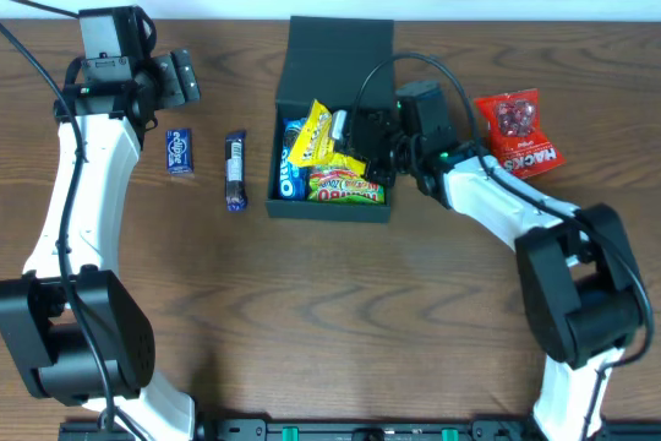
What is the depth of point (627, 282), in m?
0.50
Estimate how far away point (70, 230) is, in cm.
46.5
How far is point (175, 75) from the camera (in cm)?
72.5
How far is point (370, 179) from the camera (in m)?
0.81
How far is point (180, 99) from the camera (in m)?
0.74
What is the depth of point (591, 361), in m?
0.53
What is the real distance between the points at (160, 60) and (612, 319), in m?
0.60
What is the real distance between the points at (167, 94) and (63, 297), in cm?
35.3
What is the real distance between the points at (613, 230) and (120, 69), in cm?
51.9
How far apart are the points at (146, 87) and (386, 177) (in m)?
0.37
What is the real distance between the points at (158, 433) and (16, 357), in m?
0.22
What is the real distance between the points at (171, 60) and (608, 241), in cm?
55.7
